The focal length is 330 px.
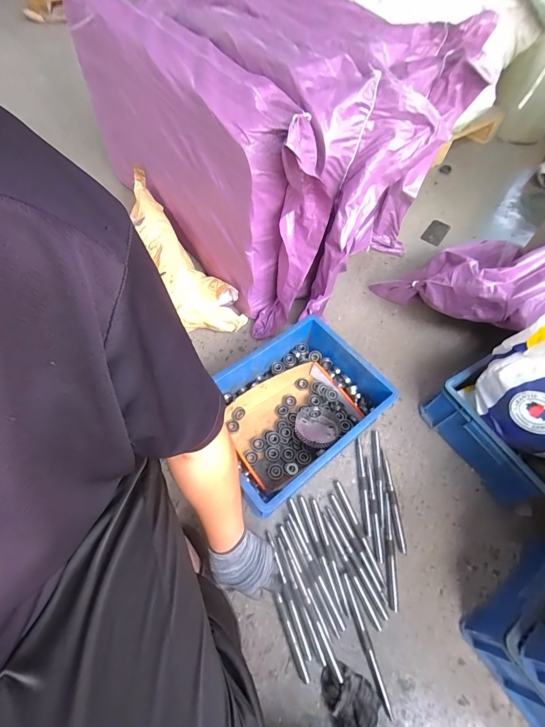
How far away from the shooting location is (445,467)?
0.797 m

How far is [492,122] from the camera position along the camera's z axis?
5.249 feet

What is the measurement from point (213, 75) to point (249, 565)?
948 millimetres

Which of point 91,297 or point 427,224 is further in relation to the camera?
point 427,224

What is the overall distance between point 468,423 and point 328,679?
0.563 metres

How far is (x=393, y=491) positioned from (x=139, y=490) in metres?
0.605

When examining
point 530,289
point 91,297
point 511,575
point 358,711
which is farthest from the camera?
point 530,289

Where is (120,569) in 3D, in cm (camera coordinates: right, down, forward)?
(-12.8, 17.4, 27.6)

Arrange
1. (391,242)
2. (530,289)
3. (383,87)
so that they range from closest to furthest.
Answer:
(383,87), (530,289), (391,242)

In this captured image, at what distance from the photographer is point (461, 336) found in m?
1.006

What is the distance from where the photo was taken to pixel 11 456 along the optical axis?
0.563 ft

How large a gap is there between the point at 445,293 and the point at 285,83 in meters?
0.611

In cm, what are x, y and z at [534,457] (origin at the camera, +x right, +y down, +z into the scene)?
(56.0, 20.0, 69.9)

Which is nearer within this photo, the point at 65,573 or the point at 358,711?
the point at 65,573

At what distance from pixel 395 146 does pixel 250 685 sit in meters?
0.876

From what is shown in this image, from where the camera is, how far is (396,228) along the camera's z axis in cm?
107.7

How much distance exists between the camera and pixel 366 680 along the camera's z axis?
0.581 meters

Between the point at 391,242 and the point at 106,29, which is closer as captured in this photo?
the point at 106,29

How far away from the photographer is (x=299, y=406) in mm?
844

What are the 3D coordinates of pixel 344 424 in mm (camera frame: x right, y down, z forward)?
(177, 150, 799)

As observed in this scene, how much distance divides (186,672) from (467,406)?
71.0 cm

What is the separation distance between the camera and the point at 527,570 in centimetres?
68.5

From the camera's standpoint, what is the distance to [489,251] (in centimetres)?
106.8
